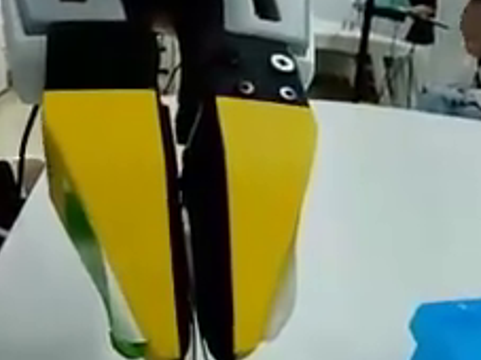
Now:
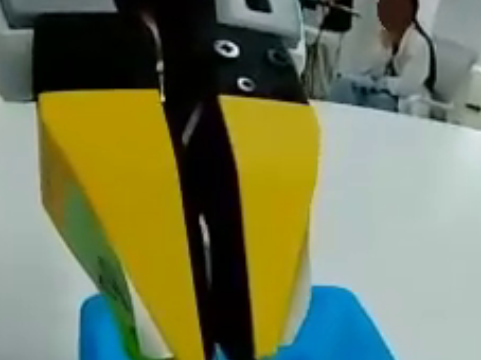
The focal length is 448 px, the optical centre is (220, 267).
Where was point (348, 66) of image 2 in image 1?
[434, 79]
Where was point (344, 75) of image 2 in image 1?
[431, 87]
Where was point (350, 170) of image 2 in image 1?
out of view
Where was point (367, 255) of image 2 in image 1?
out of view
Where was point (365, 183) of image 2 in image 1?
out of view
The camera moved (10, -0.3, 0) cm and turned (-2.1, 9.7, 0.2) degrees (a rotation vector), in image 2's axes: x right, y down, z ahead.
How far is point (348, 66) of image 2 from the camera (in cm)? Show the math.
Match in image 1: (434, 79)
Lens distortion: too large to triangulate
Depth ~ 203.2 cm
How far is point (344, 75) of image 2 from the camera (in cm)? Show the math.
Match in image 1: (431, 87)
Lens distortion: too large to triangulate
Depth ~ 200.5 cm
